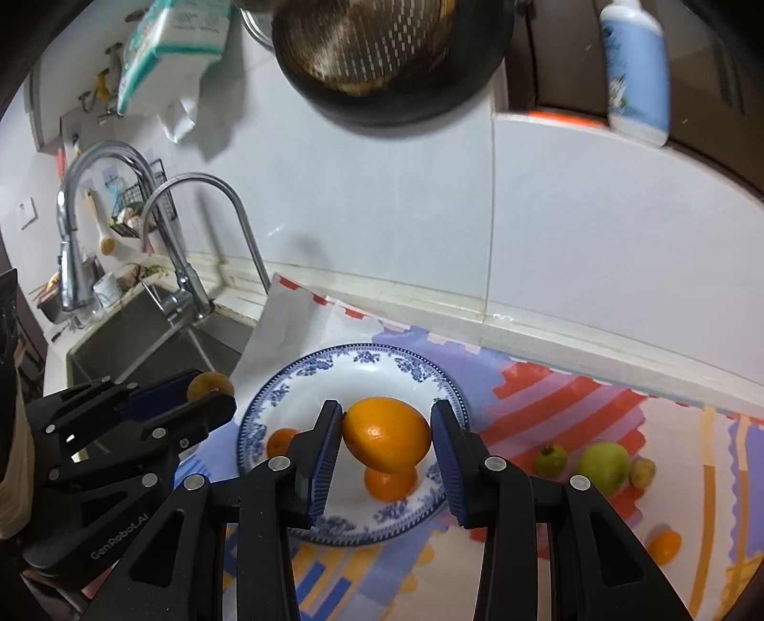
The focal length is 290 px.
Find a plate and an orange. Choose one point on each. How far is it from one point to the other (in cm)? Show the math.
Plate: pixel (348, 374), depth ≈ 31.3 cm
Orange: pixel (386, 434), depth ≈ 10.4 cm
Offset in the image plane ≈ 4.2 cm
Depth offset = 31.3 − 10.4 = 20.9 cm
Distance = √(offset in the image plane² + depth offset²) = √(4.2² + 20.9²) = 21.3 cm
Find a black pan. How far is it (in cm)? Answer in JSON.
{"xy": [418, 87], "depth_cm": 16.4}
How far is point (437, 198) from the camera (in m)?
0.252
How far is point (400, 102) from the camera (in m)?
0.183
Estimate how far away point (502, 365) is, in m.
0.295
